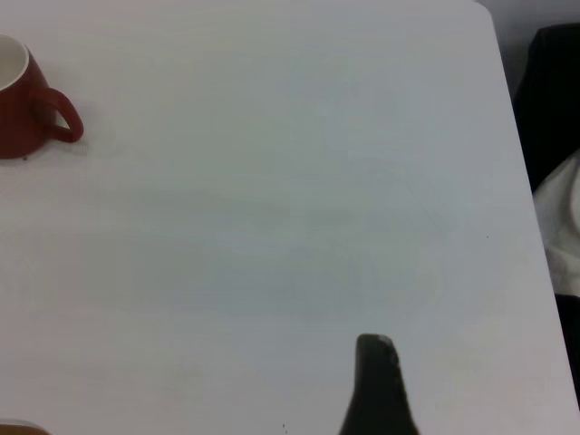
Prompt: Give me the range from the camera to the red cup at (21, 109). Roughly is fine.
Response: 49 centimeters

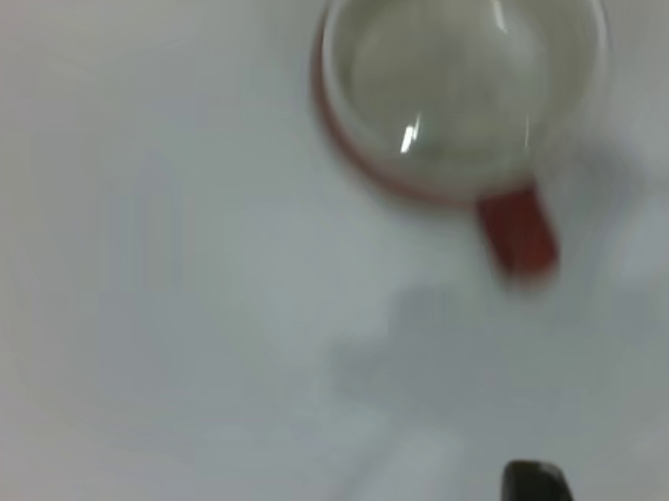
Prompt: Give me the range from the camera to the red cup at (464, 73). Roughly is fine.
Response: 33 centimeters

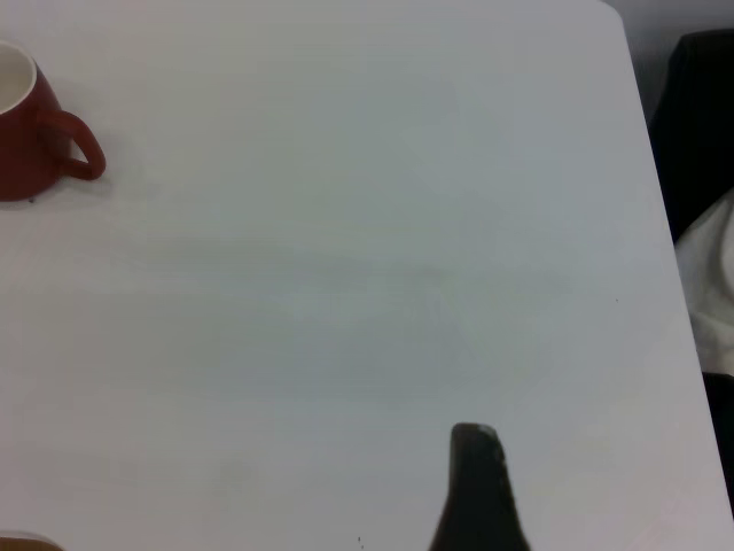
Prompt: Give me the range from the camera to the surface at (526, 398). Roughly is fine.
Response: 49 centimeters

